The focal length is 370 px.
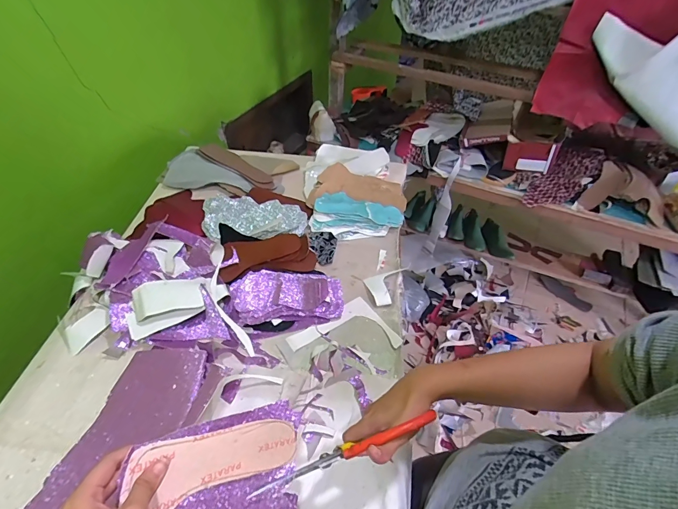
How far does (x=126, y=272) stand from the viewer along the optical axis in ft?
2.17

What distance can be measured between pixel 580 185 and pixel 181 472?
127.0 cm

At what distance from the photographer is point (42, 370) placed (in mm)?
584

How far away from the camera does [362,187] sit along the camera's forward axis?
886mm

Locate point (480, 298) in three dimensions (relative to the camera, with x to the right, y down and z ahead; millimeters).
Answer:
(623, 196, 1609)

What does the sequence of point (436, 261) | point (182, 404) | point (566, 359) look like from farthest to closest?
point (436, 261)
point (182, 404)
point (566, 359)

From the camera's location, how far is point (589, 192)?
1124 mm

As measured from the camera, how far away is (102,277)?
68.0cm

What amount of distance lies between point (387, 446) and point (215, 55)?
5.777ft

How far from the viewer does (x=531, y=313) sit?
161.5cm

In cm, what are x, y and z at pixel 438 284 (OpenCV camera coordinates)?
(46.1, 14.0, 168.4)

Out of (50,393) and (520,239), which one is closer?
(50,393)

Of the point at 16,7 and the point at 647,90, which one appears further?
the point at 647,90

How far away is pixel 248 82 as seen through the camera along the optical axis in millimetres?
1735

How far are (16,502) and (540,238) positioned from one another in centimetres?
173.8

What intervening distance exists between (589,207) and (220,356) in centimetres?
113.1

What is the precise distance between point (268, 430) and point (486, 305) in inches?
56.00

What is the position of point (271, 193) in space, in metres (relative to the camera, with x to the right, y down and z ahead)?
(-0.158, -0.144, 0.860)

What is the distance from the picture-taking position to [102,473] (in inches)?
12.08

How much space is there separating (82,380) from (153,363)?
11.7 cm

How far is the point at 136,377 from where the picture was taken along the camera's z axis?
56.1cm

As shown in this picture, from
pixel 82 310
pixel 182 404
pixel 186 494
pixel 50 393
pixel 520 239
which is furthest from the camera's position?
pixel 520 239

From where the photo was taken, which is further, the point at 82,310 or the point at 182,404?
the point at 82,310
